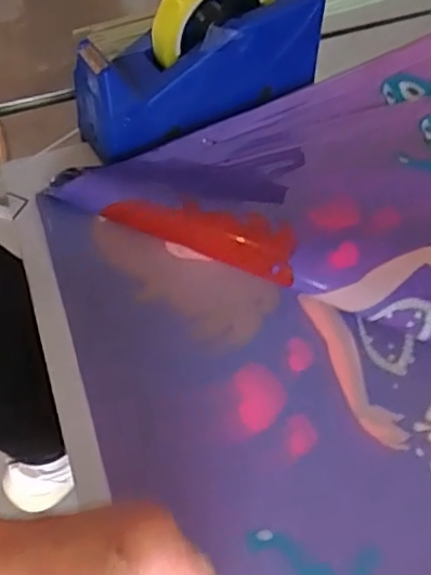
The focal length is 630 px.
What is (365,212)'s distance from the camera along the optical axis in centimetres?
45.4

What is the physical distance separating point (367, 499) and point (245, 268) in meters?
0.163

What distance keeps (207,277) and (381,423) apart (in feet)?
0.479

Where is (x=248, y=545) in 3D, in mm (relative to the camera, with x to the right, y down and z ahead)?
(17, 144, 373)

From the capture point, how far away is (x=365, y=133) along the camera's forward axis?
20.23 inches

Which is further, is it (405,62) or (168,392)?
(405,62)

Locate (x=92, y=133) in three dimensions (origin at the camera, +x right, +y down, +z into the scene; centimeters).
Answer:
(-10.1, -12.7, 50.7)

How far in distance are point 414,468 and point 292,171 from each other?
0.729 feet

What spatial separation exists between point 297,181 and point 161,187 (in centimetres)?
10.4

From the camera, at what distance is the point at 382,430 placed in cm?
41.0

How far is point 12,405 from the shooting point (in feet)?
1.485

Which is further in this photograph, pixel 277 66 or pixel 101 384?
pixel 277 66

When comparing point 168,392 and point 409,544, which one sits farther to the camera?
point 168,392

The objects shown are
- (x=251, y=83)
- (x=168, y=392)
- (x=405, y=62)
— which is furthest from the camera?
(x=405, y=62)

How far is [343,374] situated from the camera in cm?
42.5

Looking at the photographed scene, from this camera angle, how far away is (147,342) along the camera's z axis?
436 millimetres

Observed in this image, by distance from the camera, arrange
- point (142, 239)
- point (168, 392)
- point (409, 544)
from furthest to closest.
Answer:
point (142, 239)
point (168, 392)
point (409, 544)

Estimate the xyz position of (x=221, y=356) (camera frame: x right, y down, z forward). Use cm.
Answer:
(0.3, 4.5, 42.9)

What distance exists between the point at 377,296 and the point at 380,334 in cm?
2.9

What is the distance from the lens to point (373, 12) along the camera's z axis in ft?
2.034

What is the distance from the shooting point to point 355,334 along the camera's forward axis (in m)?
0.439

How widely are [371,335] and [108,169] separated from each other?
8.77 inches

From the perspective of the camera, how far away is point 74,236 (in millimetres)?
463
